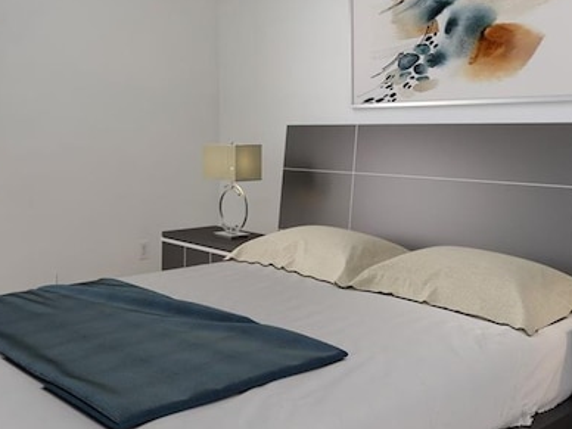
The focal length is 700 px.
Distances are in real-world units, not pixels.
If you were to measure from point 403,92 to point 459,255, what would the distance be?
1.20 metres

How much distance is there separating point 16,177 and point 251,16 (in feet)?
6.62

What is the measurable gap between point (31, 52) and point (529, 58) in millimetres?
3014

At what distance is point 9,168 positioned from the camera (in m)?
4.35

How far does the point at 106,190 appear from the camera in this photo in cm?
484

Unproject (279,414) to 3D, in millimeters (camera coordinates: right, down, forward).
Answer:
(-24, 504, 1887)

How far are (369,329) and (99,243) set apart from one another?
270 cm

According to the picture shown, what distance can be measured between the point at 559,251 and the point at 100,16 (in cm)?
325

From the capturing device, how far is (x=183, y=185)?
17.3 ft

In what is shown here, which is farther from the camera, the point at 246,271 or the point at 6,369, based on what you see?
the point at 246,271

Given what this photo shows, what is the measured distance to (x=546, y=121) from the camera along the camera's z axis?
135 inches

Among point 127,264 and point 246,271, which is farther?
point 127,264

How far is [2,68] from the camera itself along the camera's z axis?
4239 mm

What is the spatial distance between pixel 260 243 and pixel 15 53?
2022 millimetres

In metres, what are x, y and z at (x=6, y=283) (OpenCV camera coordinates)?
(-1.79, 0.43, 4.43)

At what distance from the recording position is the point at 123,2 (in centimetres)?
477

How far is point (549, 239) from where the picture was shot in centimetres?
334

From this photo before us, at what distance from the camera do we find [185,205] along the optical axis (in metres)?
5.29

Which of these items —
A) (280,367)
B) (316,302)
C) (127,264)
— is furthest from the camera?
(127,264)

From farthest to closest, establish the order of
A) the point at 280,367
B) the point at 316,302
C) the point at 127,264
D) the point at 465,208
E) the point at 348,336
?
1. the point at 127,264
2. the point at 465,208
3. the point at 316,302
4. the point at 348,336
5. the point at 280,367

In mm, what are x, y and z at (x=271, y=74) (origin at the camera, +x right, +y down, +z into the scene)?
(-109, -1010, 4893)

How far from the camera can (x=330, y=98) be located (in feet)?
14.7
